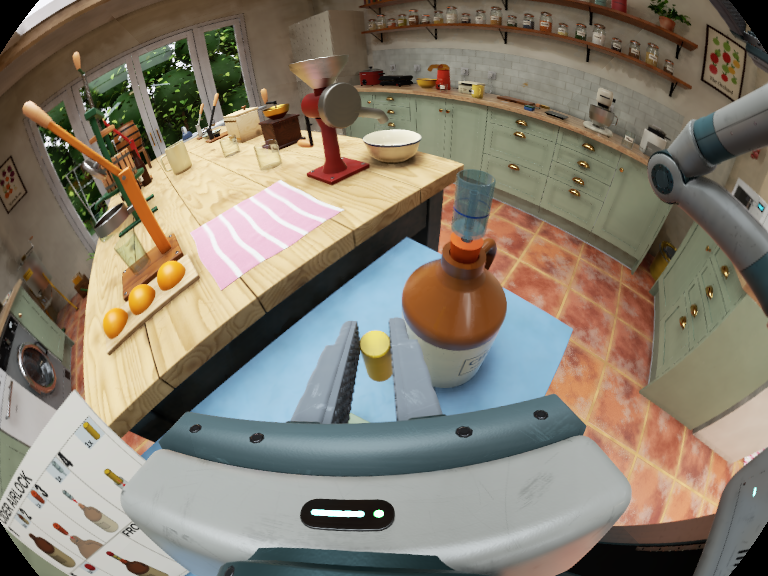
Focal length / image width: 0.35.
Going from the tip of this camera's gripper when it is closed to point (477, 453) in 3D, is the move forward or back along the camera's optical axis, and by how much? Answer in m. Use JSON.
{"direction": "back", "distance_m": 0.150}

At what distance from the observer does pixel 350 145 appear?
874mm

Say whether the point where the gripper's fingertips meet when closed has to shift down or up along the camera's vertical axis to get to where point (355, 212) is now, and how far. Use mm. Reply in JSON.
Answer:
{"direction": "up", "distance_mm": 194}

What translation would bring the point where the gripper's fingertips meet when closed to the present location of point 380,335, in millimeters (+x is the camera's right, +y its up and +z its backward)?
(5, -1, 2)

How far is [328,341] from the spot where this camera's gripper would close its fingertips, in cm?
29.3

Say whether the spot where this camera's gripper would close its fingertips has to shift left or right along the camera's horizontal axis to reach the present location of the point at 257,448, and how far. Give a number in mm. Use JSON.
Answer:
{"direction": "left", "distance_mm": 28}

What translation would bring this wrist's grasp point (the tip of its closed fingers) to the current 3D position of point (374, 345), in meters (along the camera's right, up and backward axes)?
(0.000, -0.008, 0.007)

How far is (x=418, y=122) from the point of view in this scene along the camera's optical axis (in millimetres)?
2249

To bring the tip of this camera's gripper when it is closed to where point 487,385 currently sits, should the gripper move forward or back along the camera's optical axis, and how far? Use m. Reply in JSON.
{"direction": "forward", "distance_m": 0.195}

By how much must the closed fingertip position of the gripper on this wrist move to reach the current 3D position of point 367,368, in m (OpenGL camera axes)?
(-0.006, -0.030, -0.009)

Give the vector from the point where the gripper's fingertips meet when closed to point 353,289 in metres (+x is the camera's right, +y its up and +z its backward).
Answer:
(-0.056, 0.032, -0.352)

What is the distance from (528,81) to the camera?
1.703 meters

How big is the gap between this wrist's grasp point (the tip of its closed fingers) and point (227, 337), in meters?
0.320

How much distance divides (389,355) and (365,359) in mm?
18

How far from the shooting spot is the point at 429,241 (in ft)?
2.867

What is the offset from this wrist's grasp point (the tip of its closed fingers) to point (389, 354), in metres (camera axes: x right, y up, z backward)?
(0.011, -0.015, 0.005)

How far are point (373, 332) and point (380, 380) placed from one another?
49mm

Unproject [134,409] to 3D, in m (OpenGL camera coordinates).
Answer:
(-0.412, -0.201, -0.279)

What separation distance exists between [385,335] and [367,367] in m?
0.033

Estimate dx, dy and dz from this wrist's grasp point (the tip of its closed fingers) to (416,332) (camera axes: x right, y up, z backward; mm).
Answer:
(46, -18, -116)
